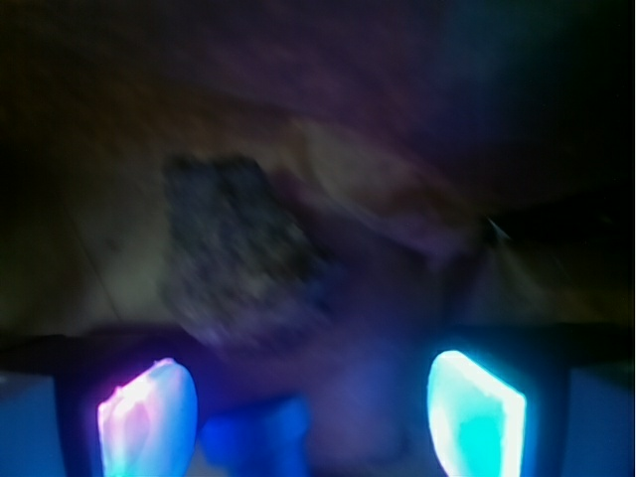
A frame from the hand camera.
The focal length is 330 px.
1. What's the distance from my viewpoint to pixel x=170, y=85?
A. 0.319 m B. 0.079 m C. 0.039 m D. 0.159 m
B.
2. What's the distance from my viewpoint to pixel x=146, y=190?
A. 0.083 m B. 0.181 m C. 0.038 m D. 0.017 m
A.
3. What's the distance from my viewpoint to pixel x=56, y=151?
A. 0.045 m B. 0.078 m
B.
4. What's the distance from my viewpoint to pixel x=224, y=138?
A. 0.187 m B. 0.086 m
B.
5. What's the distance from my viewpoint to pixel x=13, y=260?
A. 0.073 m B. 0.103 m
A.
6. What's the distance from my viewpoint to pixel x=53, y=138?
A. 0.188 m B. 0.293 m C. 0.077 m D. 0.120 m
C.
